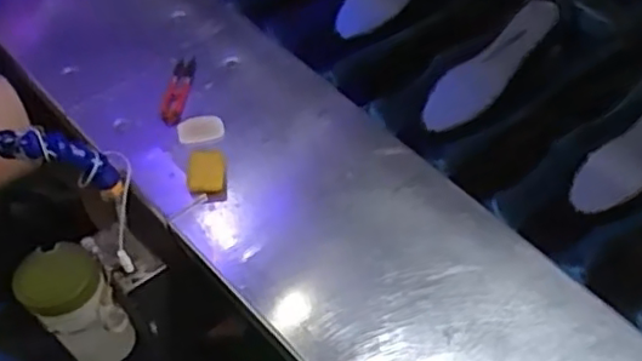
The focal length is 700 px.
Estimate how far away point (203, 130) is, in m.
0.73
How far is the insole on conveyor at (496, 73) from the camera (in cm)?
82.0
